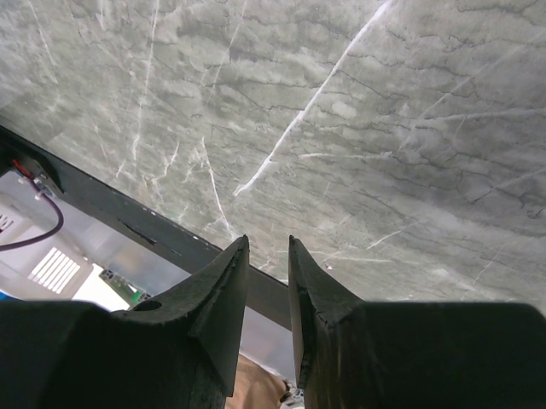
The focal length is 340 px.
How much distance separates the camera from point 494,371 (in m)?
0.030

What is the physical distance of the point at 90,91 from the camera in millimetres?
223

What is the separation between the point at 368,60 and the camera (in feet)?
0.372

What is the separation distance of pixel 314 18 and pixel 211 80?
0.211 ft

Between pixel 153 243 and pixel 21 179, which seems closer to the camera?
pixel 153 243

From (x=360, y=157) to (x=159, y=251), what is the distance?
0.335 metres

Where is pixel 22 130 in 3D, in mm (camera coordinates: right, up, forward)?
(-278, 78, 359)

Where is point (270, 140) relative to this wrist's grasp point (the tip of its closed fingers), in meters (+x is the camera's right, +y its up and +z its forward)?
(0.000, 0.050, 0.019)

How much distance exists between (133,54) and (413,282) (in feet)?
0.661

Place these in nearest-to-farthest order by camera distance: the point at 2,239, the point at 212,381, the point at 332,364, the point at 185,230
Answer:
the point at 332,364
the point at 212,381
the point at 185,230
the point at 2,239

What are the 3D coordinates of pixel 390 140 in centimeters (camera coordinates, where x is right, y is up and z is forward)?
(4.4, 2.5, 13.3)

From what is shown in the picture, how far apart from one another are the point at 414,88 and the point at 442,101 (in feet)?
0.034

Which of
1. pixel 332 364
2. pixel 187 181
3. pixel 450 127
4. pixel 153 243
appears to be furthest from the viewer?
pixel 153 243

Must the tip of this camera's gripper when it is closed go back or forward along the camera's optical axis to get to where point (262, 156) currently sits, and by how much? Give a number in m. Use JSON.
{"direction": "forward", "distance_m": 0.032}

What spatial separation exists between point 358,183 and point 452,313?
0.130 metres

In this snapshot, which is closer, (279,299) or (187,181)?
(187,181)

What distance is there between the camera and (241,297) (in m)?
0.135

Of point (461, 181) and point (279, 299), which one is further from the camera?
point (279, 299)

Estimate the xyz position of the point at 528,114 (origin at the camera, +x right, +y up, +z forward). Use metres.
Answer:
(0.076, 0.027, 0.101)

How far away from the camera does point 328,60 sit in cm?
12.0

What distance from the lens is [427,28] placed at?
97 mm

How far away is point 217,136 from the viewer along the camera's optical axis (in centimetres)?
18.9

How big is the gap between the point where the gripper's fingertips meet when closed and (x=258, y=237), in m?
0.111

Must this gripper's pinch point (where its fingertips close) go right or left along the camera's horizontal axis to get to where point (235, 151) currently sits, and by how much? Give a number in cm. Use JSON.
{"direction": "left", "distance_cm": 2.0}

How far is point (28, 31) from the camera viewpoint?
20.5cm

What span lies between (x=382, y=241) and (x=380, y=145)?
0.068 meters

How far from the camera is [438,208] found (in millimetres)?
146
